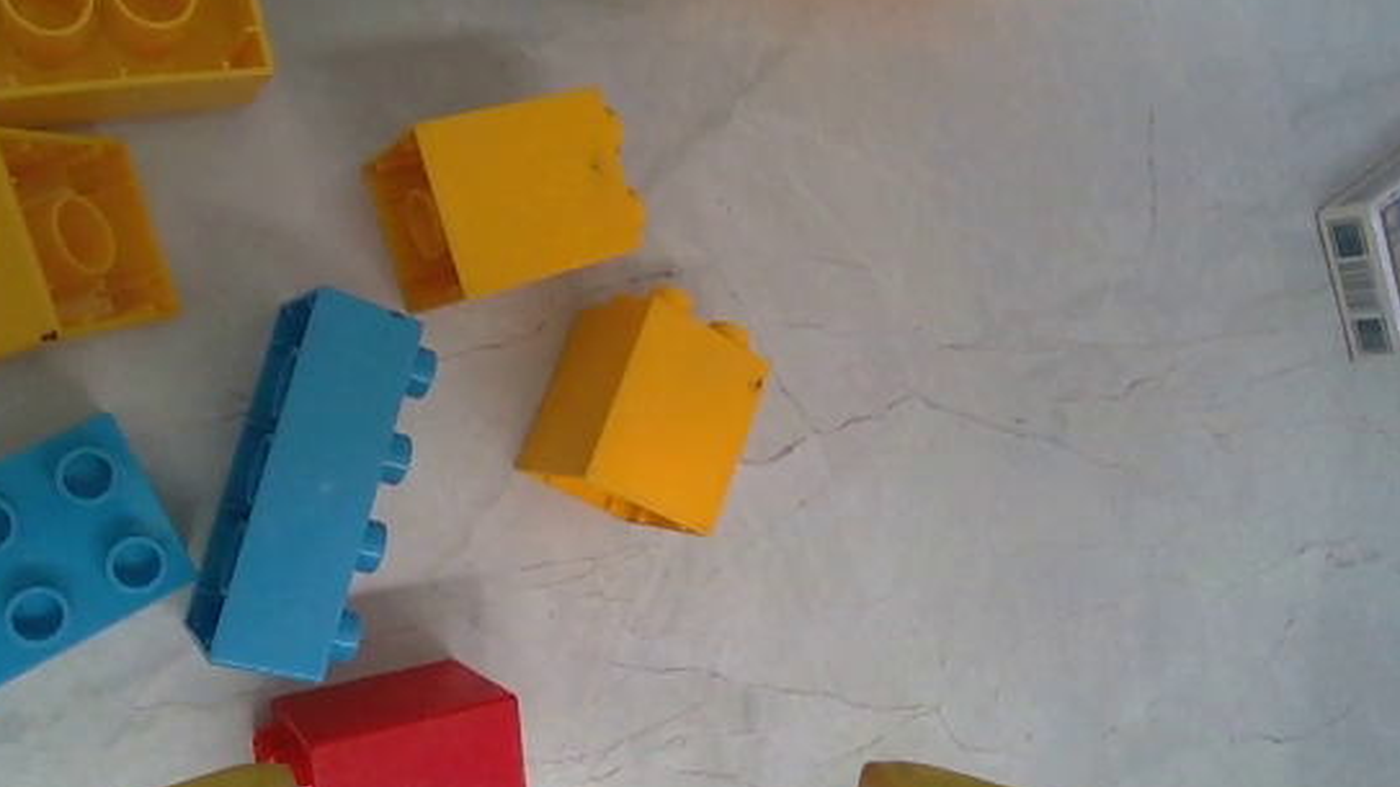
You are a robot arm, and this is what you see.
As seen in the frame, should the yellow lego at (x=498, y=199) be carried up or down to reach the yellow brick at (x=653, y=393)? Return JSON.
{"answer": "down"}
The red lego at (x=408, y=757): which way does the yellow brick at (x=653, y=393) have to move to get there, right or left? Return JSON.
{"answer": "left"}
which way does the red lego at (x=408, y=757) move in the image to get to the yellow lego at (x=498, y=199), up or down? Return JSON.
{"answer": "up"}
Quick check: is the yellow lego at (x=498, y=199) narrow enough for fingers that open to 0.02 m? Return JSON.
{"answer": false}
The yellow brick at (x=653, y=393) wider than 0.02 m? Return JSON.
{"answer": true}
